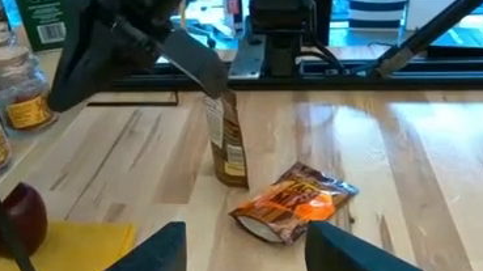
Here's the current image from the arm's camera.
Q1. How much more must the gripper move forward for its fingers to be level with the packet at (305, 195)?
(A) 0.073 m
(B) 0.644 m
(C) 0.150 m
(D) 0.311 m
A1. D

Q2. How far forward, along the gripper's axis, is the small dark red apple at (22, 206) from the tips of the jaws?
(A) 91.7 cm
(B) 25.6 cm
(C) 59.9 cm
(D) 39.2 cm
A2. B

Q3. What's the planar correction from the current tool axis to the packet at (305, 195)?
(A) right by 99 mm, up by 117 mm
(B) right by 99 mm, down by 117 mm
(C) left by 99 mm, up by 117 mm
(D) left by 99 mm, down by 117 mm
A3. B

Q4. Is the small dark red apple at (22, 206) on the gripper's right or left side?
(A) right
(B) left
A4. B

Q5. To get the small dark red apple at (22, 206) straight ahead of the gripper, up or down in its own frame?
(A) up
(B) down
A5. B

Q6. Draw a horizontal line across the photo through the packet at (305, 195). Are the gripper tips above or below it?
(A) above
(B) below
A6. B

